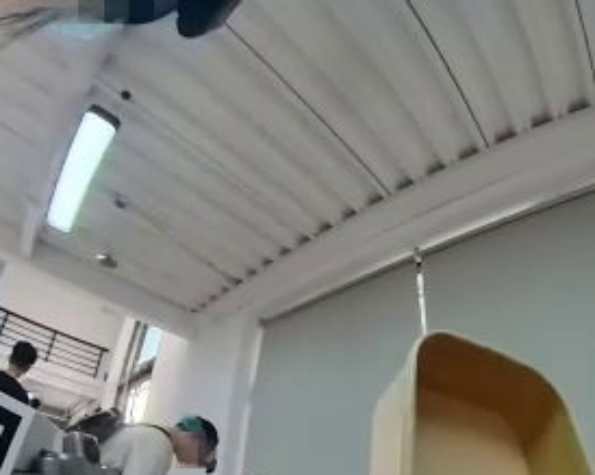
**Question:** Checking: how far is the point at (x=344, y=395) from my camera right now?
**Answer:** about 2.00m

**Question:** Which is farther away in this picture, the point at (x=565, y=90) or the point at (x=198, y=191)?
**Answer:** the point at (x=198, y=191)

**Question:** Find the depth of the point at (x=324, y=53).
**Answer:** about 1.74m

